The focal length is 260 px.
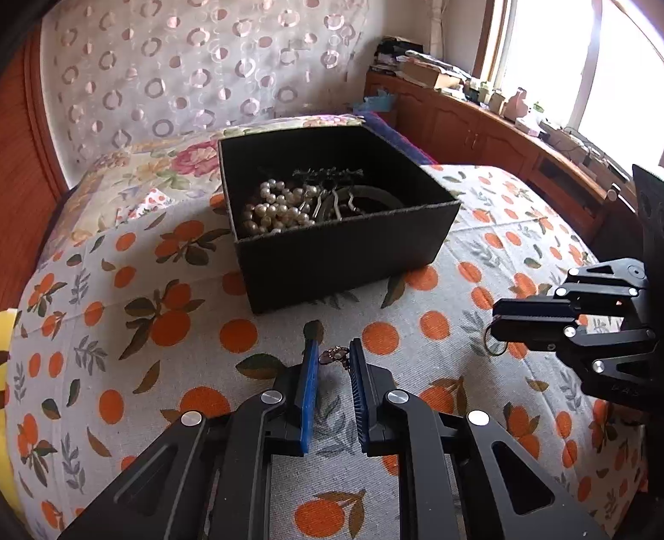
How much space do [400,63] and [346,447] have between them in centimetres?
214.7

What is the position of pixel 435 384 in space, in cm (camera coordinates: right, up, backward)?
(5.6, -6.1, -12.4)

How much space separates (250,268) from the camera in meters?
0.112

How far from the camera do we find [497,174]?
32.6 centimetres

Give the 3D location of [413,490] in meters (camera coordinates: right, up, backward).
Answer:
(0.018, -0.048, -0.040)

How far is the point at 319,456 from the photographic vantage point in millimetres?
97

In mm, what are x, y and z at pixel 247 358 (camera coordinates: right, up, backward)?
(-44, -45, -126)

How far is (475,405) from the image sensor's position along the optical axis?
11.6cm

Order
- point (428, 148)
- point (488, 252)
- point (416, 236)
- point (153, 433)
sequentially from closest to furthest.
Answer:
point (153, 433) → point (416, 236) → point (488, 252) → point (428, 148)

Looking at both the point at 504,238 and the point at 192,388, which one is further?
the point at 504,238

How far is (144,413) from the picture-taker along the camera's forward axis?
9.6 centimetres

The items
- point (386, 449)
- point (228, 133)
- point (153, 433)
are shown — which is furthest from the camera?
point (228, 133)

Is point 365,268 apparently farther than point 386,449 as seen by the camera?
Yes

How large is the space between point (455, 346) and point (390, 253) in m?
0.068

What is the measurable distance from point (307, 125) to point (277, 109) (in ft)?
2.967

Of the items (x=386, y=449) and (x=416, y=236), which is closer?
(x=386, y=449)

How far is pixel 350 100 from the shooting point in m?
1.829

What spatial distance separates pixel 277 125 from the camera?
105.1 centimetres

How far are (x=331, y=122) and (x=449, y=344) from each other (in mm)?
1249

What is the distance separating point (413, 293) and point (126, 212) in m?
0.812

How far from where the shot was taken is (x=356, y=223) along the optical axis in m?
0.118

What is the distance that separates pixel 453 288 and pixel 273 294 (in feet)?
0.395

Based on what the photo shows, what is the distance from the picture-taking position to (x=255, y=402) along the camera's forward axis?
72mm
